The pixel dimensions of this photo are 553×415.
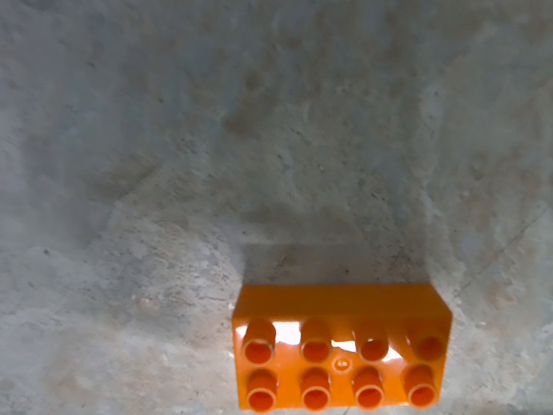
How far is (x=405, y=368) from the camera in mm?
93

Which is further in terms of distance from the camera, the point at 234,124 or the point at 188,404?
the point at 188,404

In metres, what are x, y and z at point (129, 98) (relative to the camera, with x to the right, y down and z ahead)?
(-0.039, -0.027, 0.102)

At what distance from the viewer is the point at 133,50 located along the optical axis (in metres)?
0.099

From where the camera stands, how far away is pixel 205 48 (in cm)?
9.8

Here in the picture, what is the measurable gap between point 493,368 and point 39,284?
0.163 metres

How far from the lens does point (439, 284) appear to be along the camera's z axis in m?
0.108

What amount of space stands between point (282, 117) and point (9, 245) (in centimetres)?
9.2

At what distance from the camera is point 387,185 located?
101 millimetres

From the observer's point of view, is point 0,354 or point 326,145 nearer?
point 326,145

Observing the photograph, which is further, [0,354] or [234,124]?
[0,354]

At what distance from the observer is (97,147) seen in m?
0.106

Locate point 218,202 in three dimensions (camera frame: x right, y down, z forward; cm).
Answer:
(-1.7, -0.1, 10.7)

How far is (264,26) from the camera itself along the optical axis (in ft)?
0.312

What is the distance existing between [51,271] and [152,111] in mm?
59

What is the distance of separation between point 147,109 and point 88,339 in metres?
0.077

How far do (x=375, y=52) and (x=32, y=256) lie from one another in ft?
0.387

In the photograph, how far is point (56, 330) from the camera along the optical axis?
4.80 inches

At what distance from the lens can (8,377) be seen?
12.8 cm

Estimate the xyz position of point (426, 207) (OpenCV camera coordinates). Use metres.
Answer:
(0.048, 0.000, 0.102)

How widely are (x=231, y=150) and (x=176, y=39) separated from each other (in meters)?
0.029
